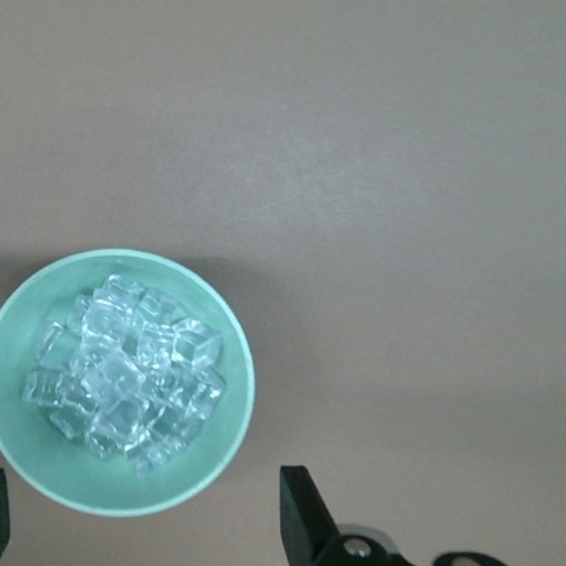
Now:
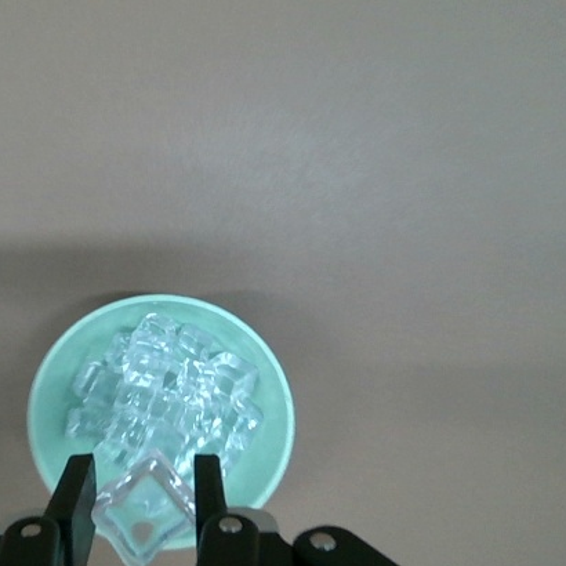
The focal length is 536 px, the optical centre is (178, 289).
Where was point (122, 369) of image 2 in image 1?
[81, 330]
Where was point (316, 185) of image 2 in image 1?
[291, 151]
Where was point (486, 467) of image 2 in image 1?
[457, 451]
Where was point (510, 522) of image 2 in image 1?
[479, 510]
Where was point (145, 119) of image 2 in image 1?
[117, 75]
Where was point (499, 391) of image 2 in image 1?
[472, 372]
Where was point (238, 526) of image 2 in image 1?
on the gripper
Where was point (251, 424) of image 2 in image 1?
[214, 393]
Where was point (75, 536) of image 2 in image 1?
on the gripper
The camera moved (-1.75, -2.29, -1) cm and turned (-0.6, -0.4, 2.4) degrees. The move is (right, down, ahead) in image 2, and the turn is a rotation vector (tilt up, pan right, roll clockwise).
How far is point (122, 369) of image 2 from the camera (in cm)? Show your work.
Match in image 1: (81, 330)
Lens distortion: small
Without the rotation = (81, 330) rotated by (0.6, 0.4, -2.4) degrees = (87, 328)
Shift in y = 328 − 369 = -41 px
Pixels from centre = 328 − 289 = 39 px
Depth = (focal length × move down − pixels from centre × move ahead) ÷ shift = (536 × (-2.29) − 39 × (-1)) ÷ (-41) = (-1227.44 − (-39)) ÷ (-41) = -1188.44 ÷ (-41) = 29.0 cm
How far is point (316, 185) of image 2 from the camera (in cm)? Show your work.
Match in image 1: (291, 151)
Lens distortion: small
Without the rotation = (291, 151) rotated by (0.6, 0.4, -2.4) degrees = (289, 140)
Shift in y = 140 − 185 = -45 px
Pixels from centre = 140 − 289 = -149 px
Depth = (focal length × move down − pixels from centre × move ahead) ÷ shift = (536 × (-2.29) − (-149) × (-1)) ÷ (-45) = (-1227.44 − 149) ÷ (-45) = -1376.44 ÷ (-45) = 30.6 cm
